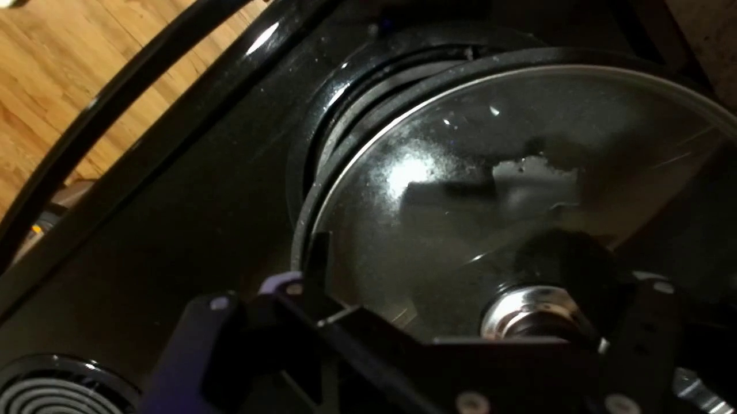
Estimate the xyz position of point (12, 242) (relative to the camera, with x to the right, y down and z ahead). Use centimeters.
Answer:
(-35.9, 3.4, 42.4)

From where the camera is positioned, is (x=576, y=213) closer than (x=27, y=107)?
Yes

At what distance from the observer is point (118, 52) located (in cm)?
117.3

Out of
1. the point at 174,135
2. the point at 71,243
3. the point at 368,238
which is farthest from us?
the point at 71,243

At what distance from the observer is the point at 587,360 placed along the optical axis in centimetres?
9.2

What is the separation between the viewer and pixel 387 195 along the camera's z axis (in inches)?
8.78

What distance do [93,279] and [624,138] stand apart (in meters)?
0.40

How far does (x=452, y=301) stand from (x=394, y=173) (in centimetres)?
7.8

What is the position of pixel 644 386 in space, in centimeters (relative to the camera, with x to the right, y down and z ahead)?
(4.8, 3.1, 7.4)

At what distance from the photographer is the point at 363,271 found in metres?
0.24

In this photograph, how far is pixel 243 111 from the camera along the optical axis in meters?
0.29

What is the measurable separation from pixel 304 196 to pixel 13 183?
155.2cm

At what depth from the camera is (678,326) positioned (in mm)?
95

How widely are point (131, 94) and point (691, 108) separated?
396mm

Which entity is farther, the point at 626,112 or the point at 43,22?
the point at 43,22

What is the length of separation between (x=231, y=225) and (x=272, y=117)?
93 mm

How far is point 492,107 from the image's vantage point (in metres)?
0.20

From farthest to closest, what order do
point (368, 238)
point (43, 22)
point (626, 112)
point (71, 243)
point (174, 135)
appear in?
point (43, 22), point (71, 243), point (174, 135), point (368, 238), point (626, 112)

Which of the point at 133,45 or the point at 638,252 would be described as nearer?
the point at 638,252

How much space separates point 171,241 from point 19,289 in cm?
15.6

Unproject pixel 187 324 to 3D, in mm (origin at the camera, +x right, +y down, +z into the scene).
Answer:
(-43, 27, 100)

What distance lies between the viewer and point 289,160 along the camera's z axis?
29.9 centimetres

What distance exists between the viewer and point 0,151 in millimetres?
1335
